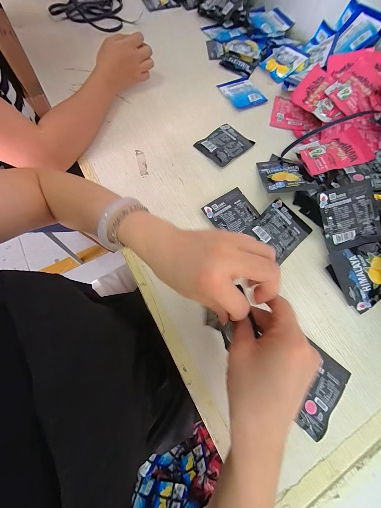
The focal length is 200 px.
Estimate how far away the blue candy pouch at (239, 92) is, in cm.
49.5
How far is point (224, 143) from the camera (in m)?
0.436
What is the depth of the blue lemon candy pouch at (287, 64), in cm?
53.2
